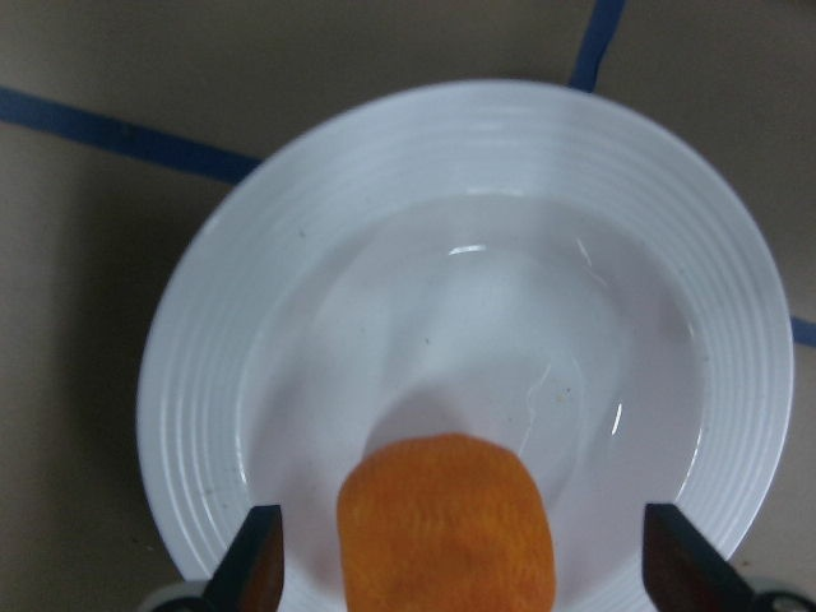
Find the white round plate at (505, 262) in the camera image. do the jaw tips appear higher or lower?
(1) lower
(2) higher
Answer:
1
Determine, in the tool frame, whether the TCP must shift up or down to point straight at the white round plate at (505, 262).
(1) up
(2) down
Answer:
1
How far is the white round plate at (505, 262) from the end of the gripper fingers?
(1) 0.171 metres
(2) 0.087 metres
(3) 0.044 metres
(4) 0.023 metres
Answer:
2
